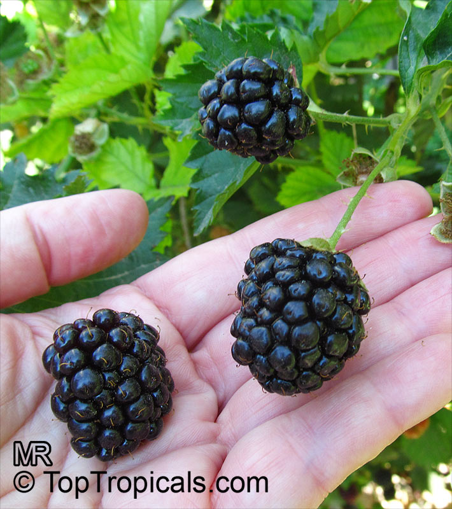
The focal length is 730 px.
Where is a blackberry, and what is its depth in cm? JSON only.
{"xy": [298, 316], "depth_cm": 16.5}
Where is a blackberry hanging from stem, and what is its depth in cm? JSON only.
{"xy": [254, 109], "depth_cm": 17.9}
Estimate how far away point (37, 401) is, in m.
0.204
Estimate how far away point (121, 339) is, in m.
0.190
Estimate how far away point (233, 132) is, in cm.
18.3
